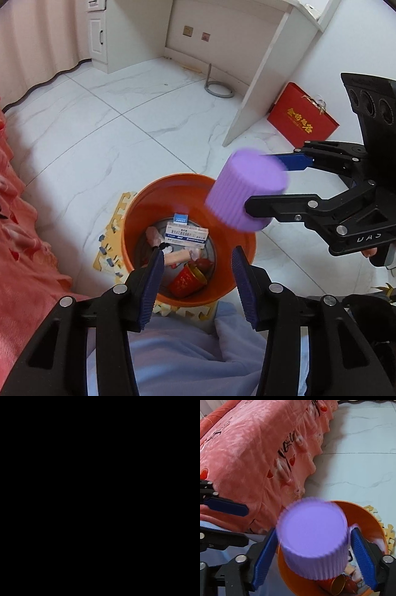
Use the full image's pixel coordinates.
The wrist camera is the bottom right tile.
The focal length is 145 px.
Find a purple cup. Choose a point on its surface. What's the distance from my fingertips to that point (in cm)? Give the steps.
Where the fingertips would meet: at (313, 534), depth ≈ 12.9 cm
Purple cup: at (313, 537), depth ≈ 10.4 cm
Forward = object depth - fingertip depth = 10.4 - 12.9 = -2.5 cm
Right of the fingertips ≈ -0.1 cm
Down from the fingertips ≈ -0.5 cm
Distance = √(forward² + right² + down²) = √((-2.5)² + (-0.1)² + (-0.5)²) = 2.6 cm
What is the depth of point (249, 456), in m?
0.405
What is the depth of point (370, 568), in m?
0.074
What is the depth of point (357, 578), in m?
0.402
